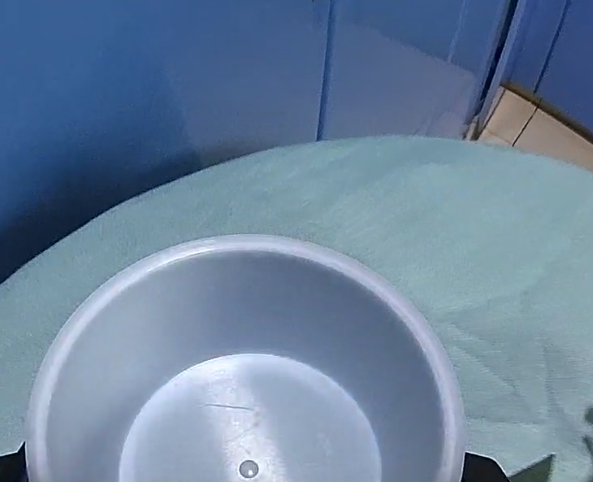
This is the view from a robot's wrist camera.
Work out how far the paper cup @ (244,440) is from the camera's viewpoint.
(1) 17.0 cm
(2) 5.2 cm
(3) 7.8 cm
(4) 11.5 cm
4

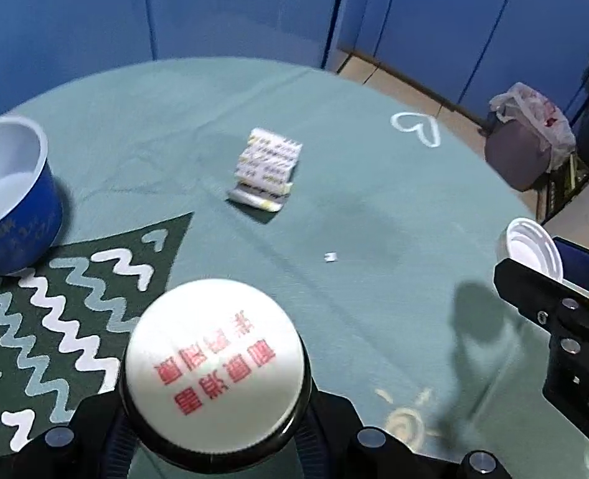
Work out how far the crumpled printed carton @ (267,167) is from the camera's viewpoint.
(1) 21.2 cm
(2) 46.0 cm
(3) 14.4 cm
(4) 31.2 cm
1

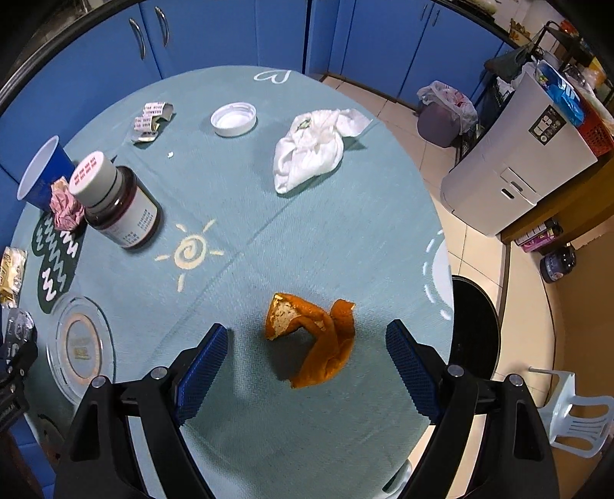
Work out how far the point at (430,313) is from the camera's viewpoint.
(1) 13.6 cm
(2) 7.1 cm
1

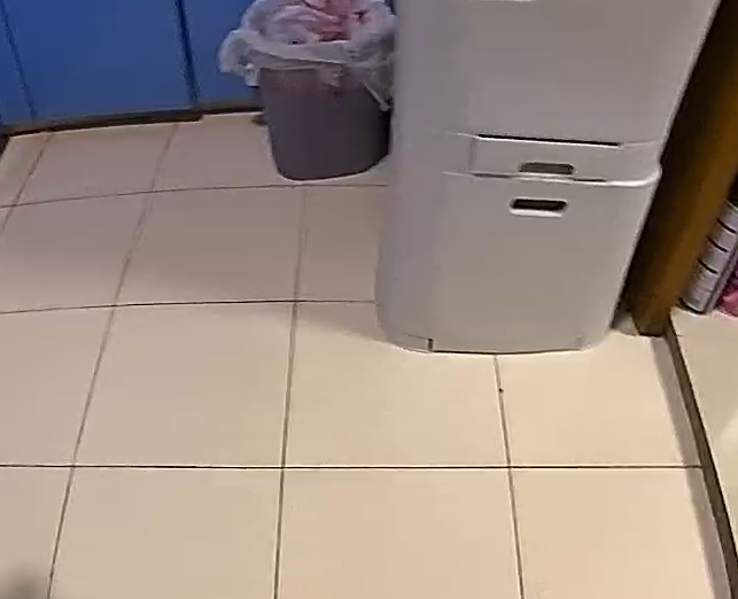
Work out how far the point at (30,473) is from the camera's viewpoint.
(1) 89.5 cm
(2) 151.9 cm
1

